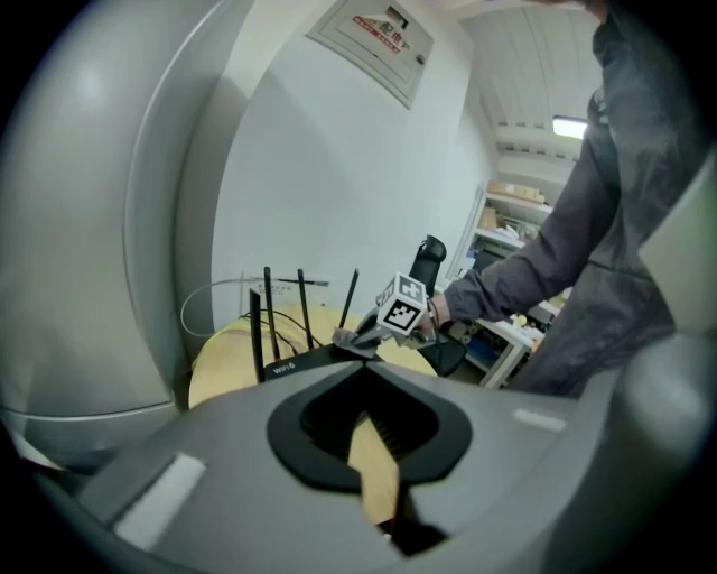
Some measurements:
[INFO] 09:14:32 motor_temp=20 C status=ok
Question: What distance separates the router located at (294, 364) from the camera? [cm] Just the number.
Answer: 28.7

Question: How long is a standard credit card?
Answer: A standard credit card is about 8.6 centimetres long.

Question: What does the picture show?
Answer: A fisheye view from a gripper shows a person in a dark jacket reaching toward a table with a held device that has a patterned cube on it.

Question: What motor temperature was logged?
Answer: The logged motor temperature was 20 C.

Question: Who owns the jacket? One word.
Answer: Unknown

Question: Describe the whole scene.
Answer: A black device with upright antennas sits on a round, pale yellow table by a white wall, and a person in a dark jacket reaches in from the right. A large grey rounded surface fills the left side, and a panel with red writing is on the wall. Shelves with boxes and a ceiling light are in the background.

